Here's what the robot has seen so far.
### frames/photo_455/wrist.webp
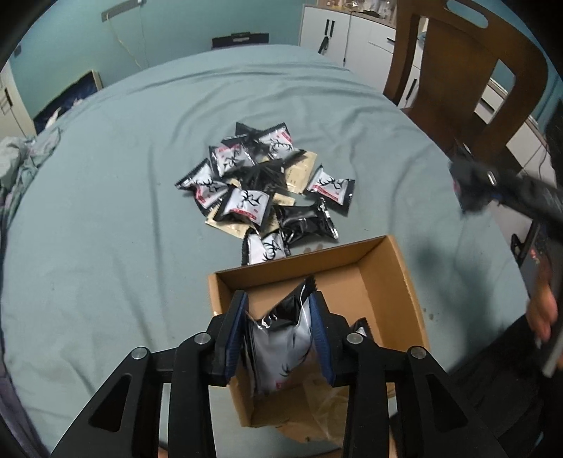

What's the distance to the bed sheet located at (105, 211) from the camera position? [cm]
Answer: 25.7 cm, roughly.
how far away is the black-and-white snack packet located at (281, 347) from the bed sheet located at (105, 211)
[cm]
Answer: They're about 33.0 cm apart.
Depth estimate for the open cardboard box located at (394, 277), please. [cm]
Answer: Close to 19.4 cm.
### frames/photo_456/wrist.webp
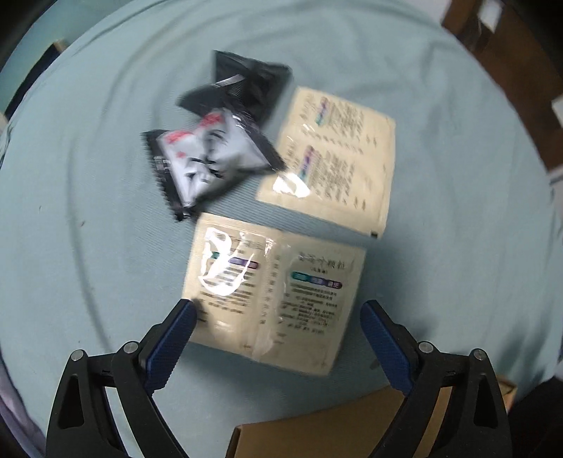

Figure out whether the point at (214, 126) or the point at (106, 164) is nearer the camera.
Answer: Looks like the point at (214, 126).
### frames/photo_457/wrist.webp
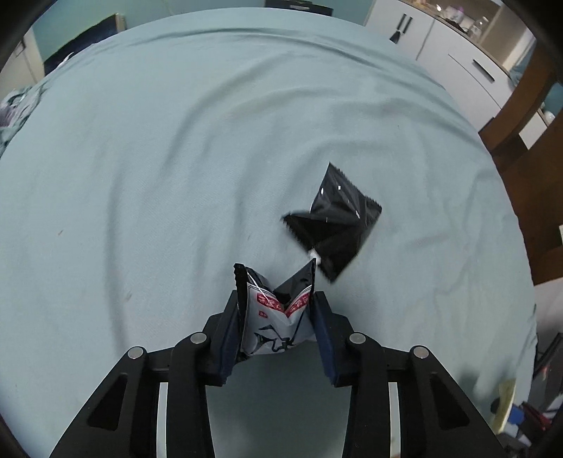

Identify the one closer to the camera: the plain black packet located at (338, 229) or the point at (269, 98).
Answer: the plain black packet located at (338, 229)
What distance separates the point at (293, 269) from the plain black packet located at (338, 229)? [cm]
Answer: Close to 3.9 cm.
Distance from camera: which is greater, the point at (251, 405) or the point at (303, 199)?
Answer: The point at (303, 199) is more distant.
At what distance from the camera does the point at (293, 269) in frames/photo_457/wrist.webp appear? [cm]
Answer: I'd estimate 14.1 cm.
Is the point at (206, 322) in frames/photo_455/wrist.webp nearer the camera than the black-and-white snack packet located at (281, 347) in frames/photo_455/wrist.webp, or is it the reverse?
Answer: The black-and-white snack packet located at (281, 347) in frames/photo_455/wrist.webp, it seems.
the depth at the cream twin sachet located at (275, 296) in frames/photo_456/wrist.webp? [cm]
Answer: It's about 11.5 cm away.
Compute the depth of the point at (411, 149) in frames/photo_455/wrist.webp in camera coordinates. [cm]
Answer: Approximately 37.8 cm.
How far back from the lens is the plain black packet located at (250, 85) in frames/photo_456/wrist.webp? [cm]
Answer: 10.6 cm from the camera.
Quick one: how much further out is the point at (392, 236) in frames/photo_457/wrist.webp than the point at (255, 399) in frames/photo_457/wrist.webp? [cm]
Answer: By about 5.0 cm.
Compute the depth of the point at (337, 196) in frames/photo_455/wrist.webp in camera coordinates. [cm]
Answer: I'd estimate 28.8 cm.
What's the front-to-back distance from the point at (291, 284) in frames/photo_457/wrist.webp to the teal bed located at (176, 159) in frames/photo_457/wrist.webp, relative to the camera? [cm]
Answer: Roughly 3.8 cm.
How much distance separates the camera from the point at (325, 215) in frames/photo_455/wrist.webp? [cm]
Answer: Around 26.4 cm.
